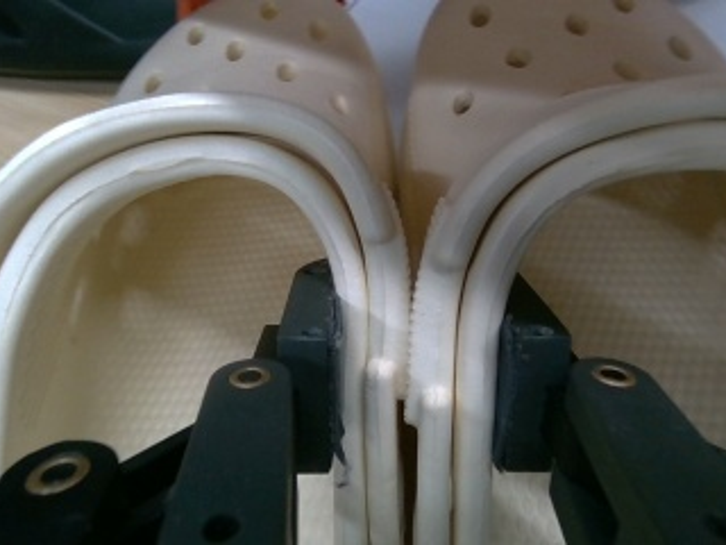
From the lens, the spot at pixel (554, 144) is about 7.5 cm away.
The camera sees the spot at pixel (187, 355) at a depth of 18.1 cm.
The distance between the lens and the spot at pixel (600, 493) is 6.6 cm.
